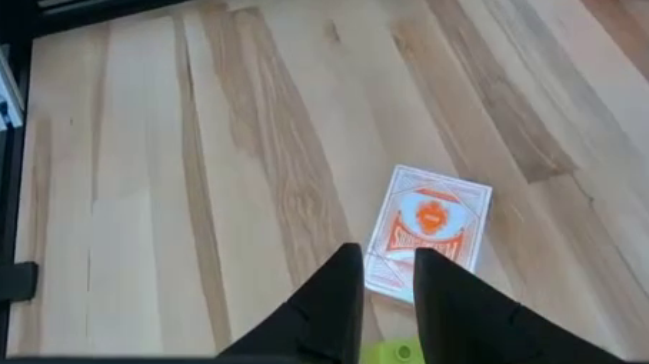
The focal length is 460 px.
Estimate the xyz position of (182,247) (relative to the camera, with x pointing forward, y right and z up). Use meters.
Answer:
(0.326, -0.098, -0.046)

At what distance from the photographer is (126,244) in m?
0.332

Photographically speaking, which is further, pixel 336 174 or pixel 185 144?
pixel 185 144

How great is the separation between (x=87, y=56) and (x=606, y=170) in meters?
0.448

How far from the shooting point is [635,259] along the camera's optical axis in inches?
11.30

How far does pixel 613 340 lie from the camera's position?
0.868 ft

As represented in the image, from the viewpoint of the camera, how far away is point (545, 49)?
1.260 ft

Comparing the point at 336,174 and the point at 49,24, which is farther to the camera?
the point at 49,24

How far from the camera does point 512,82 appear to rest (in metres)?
0.370

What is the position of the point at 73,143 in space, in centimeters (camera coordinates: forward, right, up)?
(38.4, -20.2, 3.1)

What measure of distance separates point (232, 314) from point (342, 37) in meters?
0.254

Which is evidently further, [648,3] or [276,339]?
[648,3]

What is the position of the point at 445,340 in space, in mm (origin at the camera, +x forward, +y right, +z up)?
(81, 21, -28)

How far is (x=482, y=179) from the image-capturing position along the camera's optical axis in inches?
12.93

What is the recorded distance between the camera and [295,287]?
30.3cm

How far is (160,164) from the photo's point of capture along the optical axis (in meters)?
0.364

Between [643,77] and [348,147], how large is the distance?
0.803 feet

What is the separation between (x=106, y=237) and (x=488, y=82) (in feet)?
1.033

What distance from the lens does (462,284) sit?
82mm

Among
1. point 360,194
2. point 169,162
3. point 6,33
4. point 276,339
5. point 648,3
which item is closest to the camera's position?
point 276,339

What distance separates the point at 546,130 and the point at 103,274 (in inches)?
13.18

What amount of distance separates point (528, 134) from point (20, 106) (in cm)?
41.8

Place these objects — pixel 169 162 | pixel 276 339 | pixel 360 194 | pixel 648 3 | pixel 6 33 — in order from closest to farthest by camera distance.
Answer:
pixel 276 339 → pixel 360 194 → pixel 169 162 → pixel 648 3 → pixel 6 33
